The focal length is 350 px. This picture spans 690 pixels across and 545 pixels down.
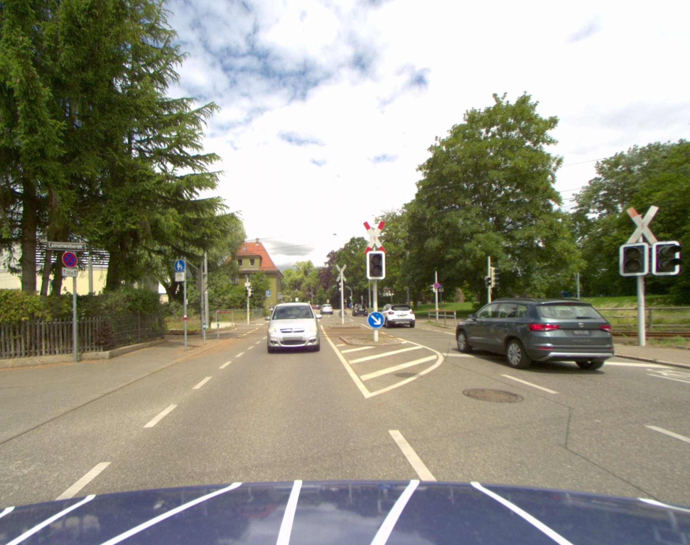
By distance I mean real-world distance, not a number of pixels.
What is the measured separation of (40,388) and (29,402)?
1.21 meters

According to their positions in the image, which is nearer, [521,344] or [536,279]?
[521,344]

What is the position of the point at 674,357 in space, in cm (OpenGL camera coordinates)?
(857, -234, -1026)

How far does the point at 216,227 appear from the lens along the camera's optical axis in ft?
47.4

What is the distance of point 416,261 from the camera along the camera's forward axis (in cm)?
3376

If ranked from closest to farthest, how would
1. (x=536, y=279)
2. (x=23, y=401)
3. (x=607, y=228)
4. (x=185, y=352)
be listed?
(x=23, y=401), (x=185, y=352), (x=536, y=279), (x=607, y=228)

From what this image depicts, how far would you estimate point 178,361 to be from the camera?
9.59 metres

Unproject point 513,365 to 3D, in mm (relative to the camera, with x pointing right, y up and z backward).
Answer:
(4184, -2422, -9311)

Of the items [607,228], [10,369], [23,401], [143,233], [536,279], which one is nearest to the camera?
[23,401]

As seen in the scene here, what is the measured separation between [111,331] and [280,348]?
16.6 feet

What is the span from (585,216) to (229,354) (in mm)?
69631

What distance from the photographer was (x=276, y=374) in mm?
7728

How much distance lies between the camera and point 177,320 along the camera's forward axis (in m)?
32.3

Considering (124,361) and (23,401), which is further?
(124,361)

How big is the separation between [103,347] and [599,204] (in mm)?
70215

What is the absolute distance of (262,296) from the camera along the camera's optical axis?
134ft

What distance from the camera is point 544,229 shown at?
90.2 ft

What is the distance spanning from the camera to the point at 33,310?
25.6 feet

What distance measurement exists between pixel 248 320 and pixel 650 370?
28.5 m

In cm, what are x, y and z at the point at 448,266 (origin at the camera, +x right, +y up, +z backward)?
(812, 38, -2995)

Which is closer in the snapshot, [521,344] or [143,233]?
[521,344]

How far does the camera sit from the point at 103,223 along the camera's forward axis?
375 inches

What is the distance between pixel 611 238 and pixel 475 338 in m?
50.3
